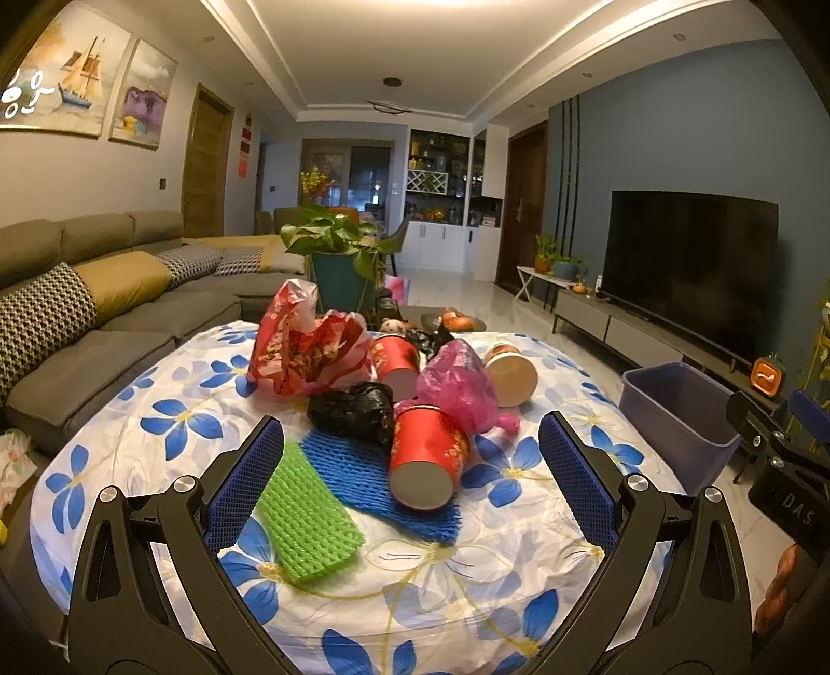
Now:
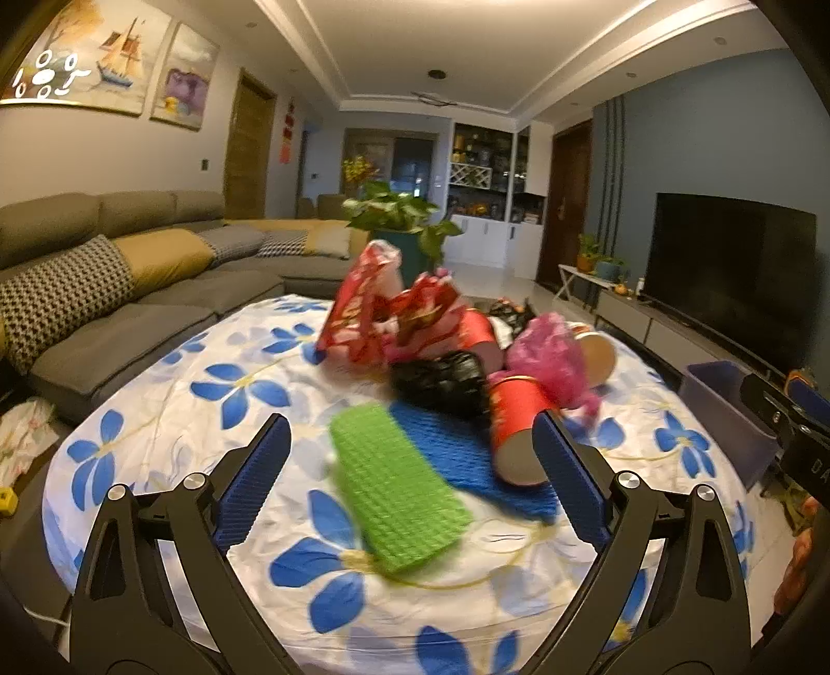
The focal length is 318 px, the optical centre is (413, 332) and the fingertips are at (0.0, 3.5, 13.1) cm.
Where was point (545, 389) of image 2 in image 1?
[447, 417]
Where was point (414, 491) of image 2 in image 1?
[312, 515]
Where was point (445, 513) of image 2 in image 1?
[339, 534]
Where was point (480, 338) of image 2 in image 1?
[396, 364]
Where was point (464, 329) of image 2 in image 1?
[380, 357]
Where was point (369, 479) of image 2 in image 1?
[275, 504]
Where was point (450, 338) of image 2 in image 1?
[359, 370]
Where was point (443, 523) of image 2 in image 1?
[336, 543]
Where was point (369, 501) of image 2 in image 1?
[274, 522]
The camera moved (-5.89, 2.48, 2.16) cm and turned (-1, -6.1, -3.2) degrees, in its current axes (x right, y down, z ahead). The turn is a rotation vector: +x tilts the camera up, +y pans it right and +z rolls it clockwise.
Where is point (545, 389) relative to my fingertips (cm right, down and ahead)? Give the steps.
Same point in image 1: (447, 417)
Lens distortion: too large to triangulate
Depth: about 25.6 cm
Right of the camera: about 11.5 cm
Down from the camera: about 4.9 cm
From the fingertips = (right, down, depth) - fingertips = (11.5, 4.9, 25.6) - (0.0, 3.5, 13.1) = (11.5, 1.4, 12.5) cm
Between the fingers? no
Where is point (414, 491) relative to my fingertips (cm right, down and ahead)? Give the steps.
Same point in image 1: (312, 515)
Lens distortion: too large to triangulate
Depth: about 18.0 cm
Right of the camera: about 0.1 cm
Down from the camera: about 9.9 cm
From the fingertips = (right, down, depth) - fingertips = (0.1, 9.9, 18.0) - (0.0, 3.5, 13.1) = (0.1, 6.4, 4.9) cm
Between the fingers? no
